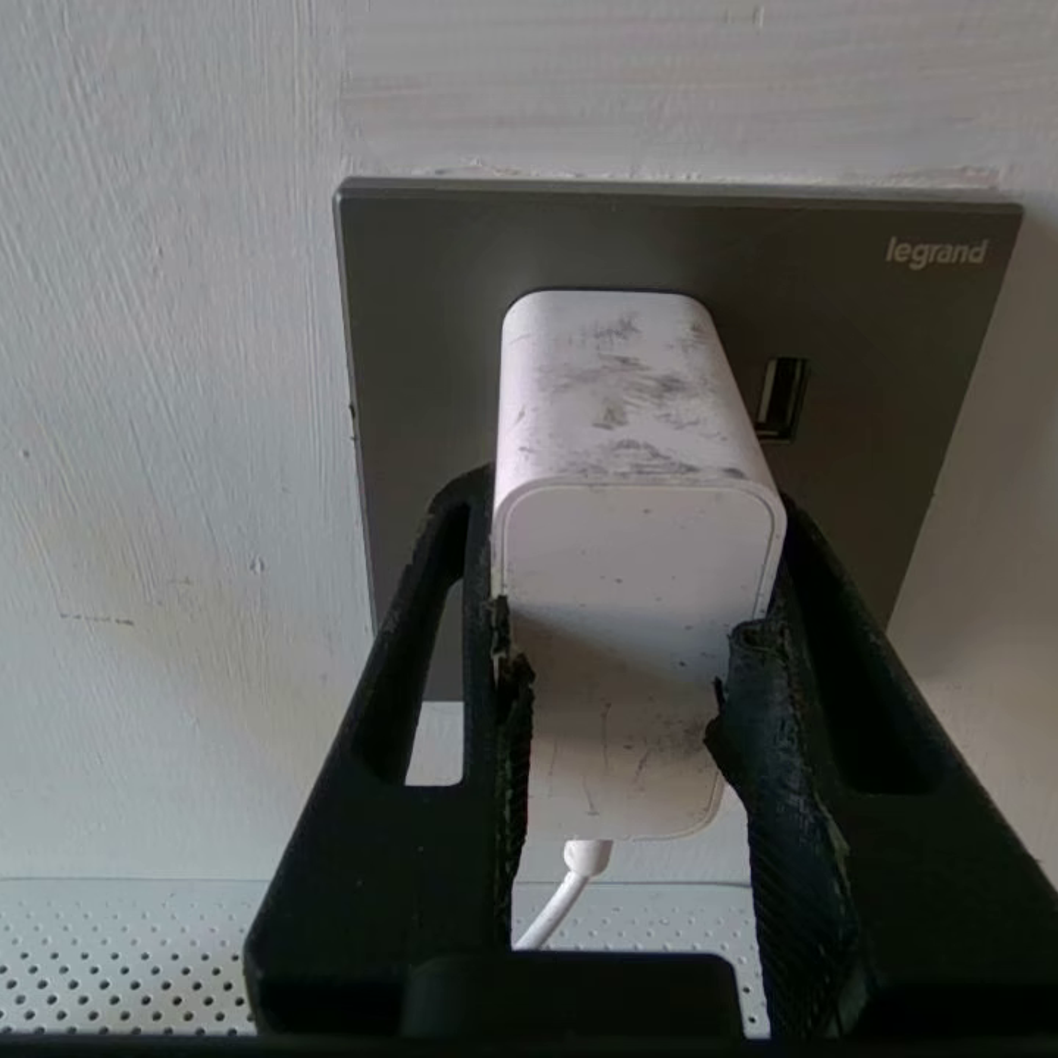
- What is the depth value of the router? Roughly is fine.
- 8 in
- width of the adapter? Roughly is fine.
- 1 in
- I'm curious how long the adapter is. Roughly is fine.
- 3 in
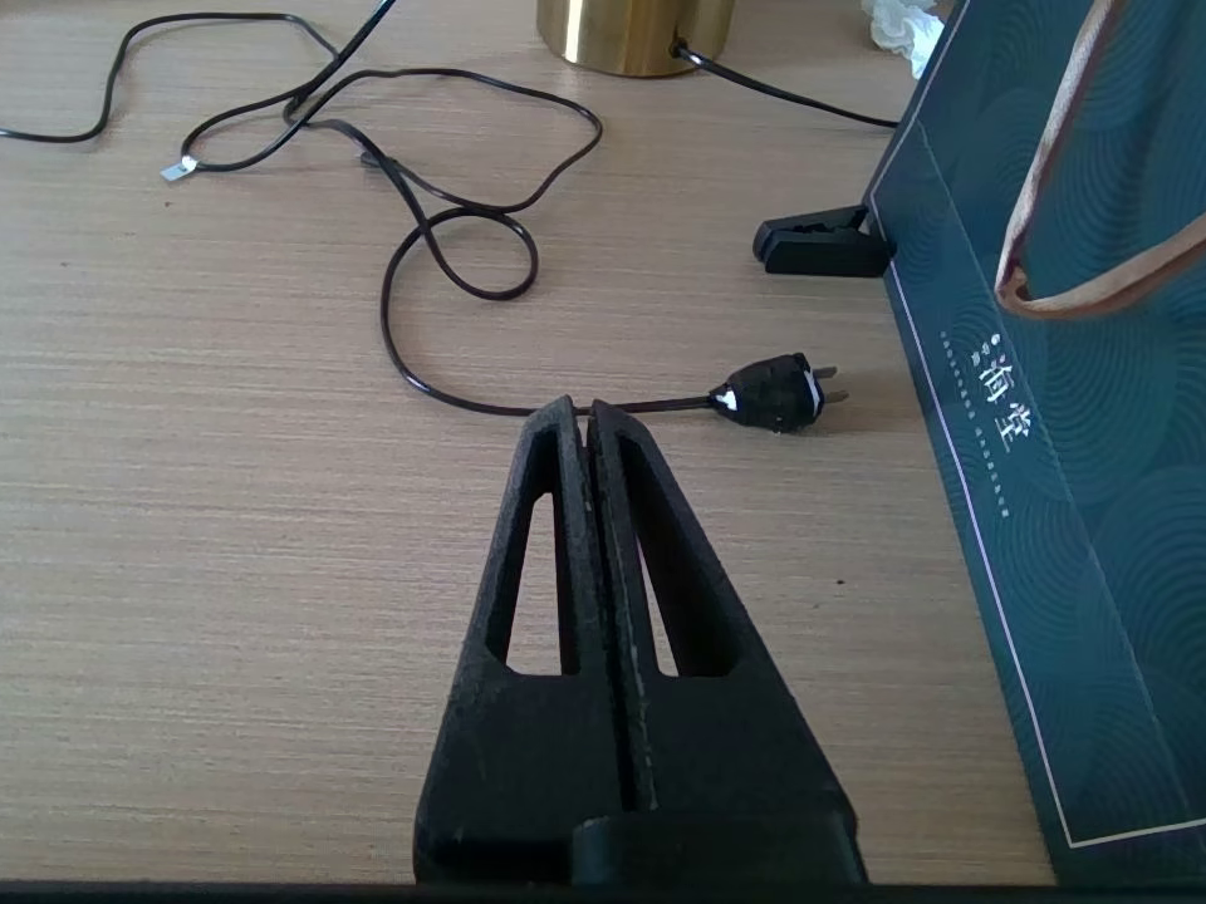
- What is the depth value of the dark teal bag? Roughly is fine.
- 10 in
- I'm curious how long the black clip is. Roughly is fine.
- 3 in
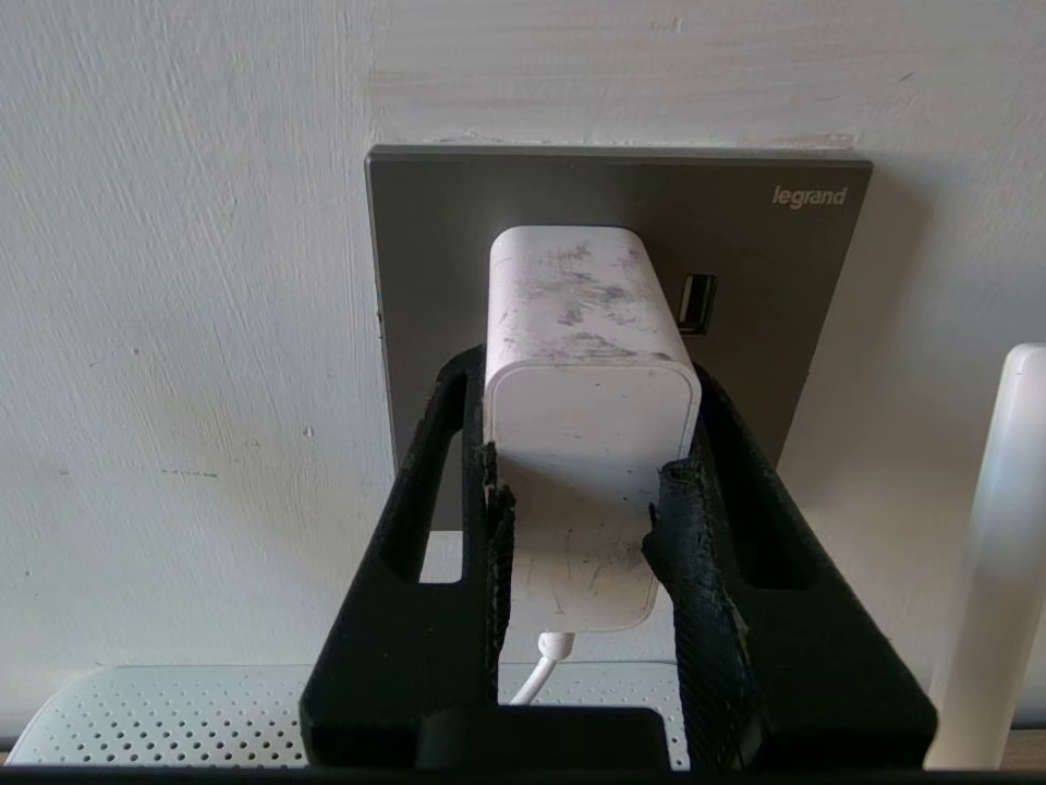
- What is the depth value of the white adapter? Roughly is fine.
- 4 in
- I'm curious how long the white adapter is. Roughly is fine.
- 3 in
